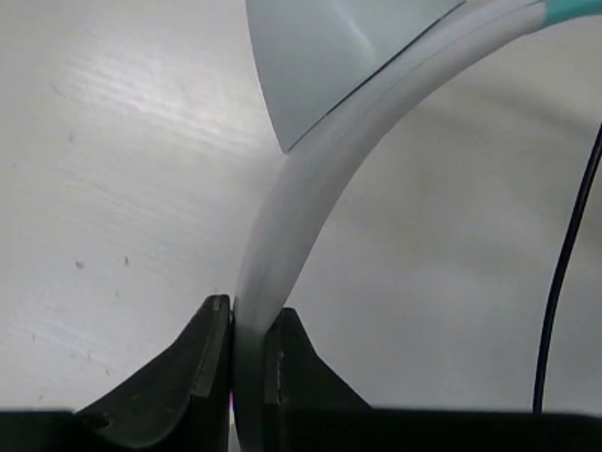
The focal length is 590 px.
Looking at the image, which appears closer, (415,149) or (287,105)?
(287,105)

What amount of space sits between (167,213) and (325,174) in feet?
0.69

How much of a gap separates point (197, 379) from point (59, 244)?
0.815 ft

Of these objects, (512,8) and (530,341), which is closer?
(512,8)

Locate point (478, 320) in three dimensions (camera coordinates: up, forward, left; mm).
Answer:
(-52, 324, -96)

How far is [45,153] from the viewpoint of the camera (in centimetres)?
30.7

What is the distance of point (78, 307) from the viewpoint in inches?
12.47

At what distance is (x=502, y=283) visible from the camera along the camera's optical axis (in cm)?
32.2

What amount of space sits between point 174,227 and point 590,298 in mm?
228

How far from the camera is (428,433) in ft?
0.11

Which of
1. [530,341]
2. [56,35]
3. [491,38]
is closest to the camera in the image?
[491,38]

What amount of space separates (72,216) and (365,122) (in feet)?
0.79

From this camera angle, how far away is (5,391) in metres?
0.32

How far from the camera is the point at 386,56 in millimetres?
110

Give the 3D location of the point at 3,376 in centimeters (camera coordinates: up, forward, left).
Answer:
(-8.4, 32.0, 16.7)

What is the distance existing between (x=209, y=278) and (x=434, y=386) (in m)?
0.14

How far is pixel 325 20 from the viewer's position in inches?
4.56

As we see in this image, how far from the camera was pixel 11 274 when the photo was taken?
0.31 m

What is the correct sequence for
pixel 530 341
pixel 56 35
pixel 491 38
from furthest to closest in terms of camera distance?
pixel 530 341 → pixel 56 35 → pixel 491 38

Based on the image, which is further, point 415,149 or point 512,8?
point 415,149

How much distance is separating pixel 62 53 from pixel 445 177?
20.9 centimetres

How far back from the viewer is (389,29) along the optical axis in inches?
4.39

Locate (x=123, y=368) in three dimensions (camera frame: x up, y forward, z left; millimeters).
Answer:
(-79, 321, 99)
